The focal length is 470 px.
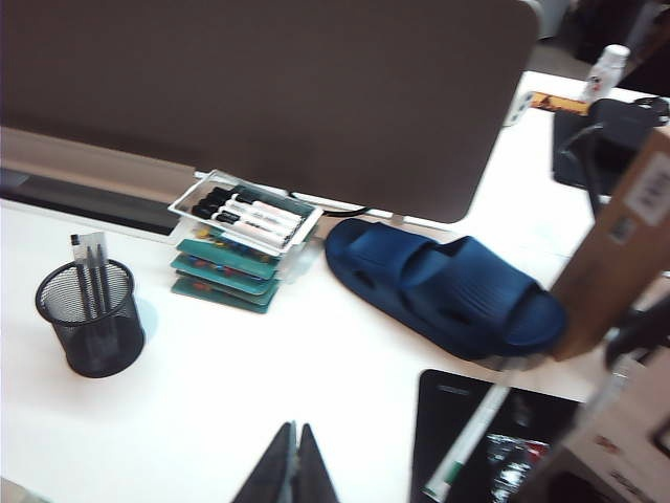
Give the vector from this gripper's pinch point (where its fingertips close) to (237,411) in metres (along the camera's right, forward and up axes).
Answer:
(-0.102, 0.416, -0.136)

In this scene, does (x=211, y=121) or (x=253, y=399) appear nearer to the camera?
(x=253, y=399)

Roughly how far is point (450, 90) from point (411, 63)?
5.9 cm

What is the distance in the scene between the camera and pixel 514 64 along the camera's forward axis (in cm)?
55.9

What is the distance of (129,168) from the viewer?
0.742m

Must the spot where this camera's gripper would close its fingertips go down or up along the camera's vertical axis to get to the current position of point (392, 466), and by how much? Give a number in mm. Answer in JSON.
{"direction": "down", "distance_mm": 183}

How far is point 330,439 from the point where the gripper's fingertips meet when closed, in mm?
435

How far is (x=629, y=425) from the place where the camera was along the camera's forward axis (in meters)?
0.331

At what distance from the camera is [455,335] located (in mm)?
568

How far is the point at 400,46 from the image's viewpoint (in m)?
0.570

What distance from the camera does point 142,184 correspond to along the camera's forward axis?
2.472 feet

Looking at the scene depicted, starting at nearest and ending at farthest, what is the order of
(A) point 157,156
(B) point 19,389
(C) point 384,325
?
(B) point 19,389 → (C) point 384,325 → (A) point 157,156

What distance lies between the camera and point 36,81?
708mm

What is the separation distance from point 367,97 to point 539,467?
0.459 m

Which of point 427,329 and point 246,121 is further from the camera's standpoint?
point 246,121

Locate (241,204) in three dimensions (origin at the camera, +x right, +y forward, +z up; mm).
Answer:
(-135, 643, 61)

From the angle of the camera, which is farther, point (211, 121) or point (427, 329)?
point (211, 121)

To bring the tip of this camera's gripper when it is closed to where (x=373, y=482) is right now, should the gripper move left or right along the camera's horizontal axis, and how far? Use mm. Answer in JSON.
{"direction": "right", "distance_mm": 41}

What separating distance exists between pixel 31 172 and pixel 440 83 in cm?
64.4

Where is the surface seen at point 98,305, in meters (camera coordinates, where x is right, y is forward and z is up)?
(-0.259, 0.513, -0.059)

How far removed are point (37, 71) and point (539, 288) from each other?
0.757 meters

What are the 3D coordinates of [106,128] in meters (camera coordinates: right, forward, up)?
(-0.364, 0.742, 0.188)

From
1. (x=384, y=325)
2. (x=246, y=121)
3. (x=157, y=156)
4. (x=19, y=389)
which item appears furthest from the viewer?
(x=157, y=156)

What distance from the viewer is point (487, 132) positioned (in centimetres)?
62.1

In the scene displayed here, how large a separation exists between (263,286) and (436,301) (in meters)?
0.215

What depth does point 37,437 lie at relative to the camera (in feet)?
1.541

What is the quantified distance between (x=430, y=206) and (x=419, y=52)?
0.750 feet
